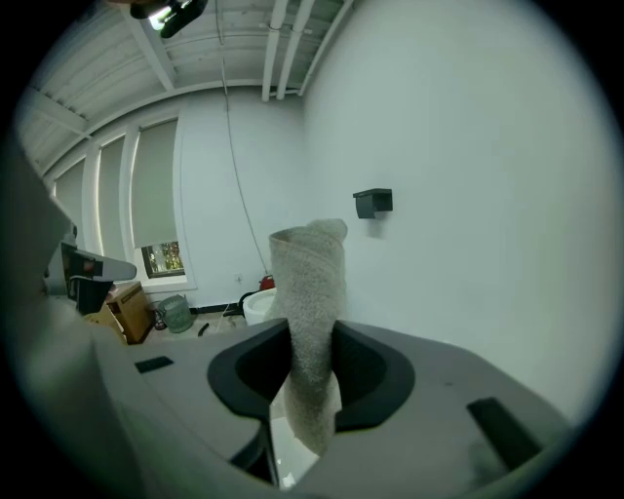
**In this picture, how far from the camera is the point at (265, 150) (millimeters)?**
Roughly 1493 millimeters.

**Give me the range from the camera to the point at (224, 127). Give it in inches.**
Roughly 51 inches from the viewpoint.

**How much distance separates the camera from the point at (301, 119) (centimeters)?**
155 centimeters, roughly.

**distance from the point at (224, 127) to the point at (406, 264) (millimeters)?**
approx 2179 millimeters

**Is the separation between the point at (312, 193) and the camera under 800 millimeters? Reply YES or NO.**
NO

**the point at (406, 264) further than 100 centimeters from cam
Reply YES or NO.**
NO

